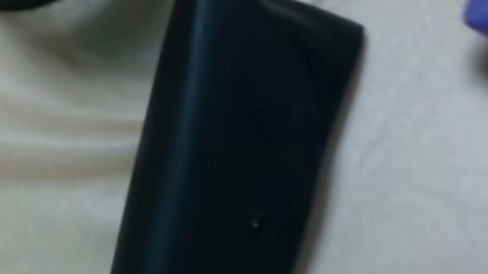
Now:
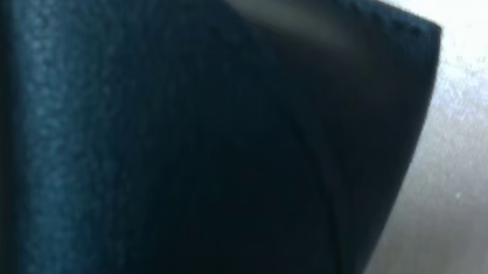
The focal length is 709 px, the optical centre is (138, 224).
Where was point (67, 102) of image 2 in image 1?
[193, 27]
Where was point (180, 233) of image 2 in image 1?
[229, 78]
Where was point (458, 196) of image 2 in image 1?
[374, 105]
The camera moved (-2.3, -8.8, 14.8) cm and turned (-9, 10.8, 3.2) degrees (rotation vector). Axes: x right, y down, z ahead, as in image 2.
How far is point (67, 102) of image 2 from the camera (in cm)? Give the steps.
In image 1: (193, 27)
Lens distortion: small
Without the rotation = (193, 27) rotated by (9, -10.8, -3.2) degrees = (43, -100)
Shift in y = -100 - 102 = -202 px
Pixels from centre = -100 - 224 = -324 px
Depth = (focal length * move down - pixels from centre * move ahead) / shift = (709 * (-8.8) - (-324) * 14.8) / (-202) = (-6239.2 - (-4795.2)) / (-202) = -1444 / (-202) = 7.1 cm
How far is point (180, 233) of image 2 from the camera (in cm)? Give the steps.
In image 1: (229, 78)
Lens distortion: small
Without the rotation = (229, 78) rotated by (9, -10.8, -3.2) degrees = (84, -43)
Shift in y = -43 - 233 = -276 px
Pixels from centre = -43 - 224 = -267 px
Depth = (focal length * move down - pixels from centre * move ahead) / shift = (709 * (-8.8) - (-267) * 14.8) / (-276) = (-6239.2 - (-3951.6)) / (-276) = -2287.6 / (-276) = 8.3 cm
